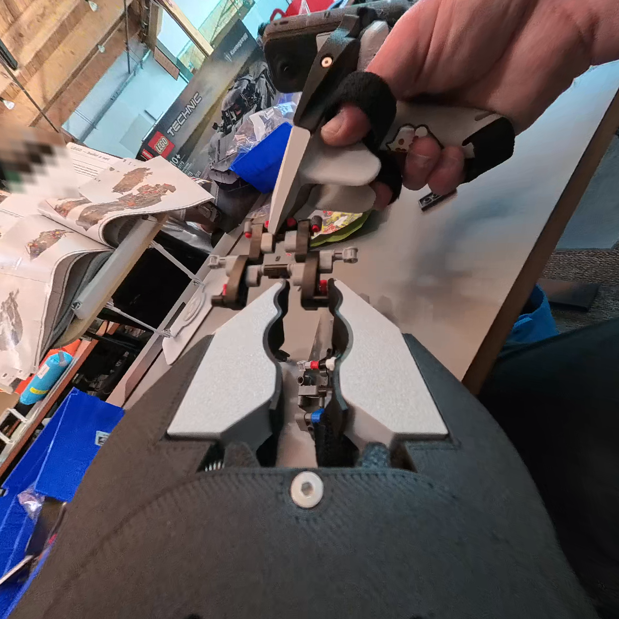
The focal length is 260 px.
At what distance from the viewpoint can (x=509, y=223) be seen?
186 mm

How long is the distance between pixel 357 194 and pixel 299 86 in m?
0.129

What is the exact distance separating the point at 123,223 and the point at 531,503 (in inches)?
22.18

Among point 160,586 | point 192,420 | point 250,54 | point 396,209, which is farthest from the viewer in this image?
point 250,54

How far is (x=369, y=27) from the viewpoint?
0.543 feet

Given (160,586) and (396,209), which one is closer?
(160,586)

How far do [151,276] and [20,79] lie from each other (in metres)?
5.804

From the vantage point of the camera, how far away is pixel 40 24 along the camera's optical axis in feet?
12.163

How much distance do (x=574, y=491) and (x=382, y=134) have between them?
0.989 ft

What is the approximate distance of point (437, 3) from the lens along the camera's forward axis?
128mm

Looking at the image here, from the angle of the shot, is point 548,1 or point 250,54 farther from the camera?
point 250,54

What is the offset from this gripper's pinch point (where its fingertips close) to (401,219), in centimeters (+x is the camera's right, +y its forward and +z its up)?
(9.5, 11.7, 7.8)

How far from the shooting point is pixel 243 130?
52.4 centimetres

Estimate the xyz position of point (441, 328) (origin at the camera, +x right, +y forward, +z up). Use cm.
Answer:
(9.2, 18.1, -1.3)

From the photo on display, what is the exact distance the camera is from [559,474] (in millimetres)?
215

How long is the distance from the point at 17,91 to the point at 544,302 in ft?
23.603

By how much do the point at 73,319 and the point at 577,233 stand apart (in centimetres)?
120.0

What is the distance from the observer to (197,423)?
2.56 inches

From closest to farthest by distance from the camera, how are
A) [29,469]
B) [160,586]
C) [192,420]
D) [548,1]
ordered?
[160,586], [192,420], [548,1], [29,469]

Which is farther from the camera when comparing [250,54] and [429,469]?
[250,54]

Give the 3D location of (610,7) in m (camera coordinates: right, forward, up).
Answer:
(0.127, 0.110, 0.127)

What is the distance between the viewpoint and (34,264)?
1.278ft

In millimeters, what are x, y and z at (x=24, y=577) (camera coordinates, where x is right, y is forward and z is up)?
(-416, 378, -391)

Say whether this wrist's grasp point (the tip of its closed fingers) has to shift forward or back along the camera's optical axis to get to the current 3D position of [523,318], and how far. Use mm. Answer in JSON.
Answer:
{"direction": "forward", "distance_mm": 395}

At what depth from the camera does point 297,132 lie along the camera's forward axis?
6.19 inches

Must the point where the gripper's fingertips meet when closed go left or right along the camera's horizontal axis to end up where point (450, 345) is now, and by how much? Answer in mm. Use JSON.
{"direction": "right", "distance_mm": 93}

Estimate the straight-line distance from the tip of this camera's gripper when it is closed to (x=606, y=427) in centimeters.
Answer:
25.3
